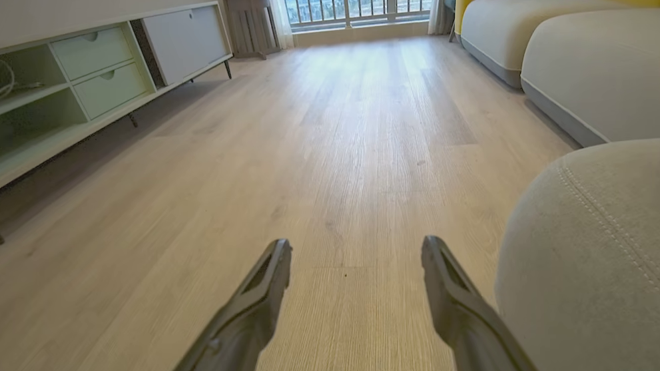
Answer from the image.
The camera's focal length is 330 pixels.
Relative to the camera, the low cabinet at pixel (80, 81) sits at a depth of 52.6 inches.
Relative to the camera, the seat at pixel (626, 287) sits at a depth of 9.0 inches.
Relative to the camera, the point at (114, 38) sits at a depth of 59.7 inches.
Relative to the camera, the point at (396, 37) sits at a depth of 137.8 inches.
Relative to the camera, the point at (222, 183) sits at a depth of 46.7 inches.
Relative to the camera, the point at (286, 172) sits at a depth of 46.9 inches.
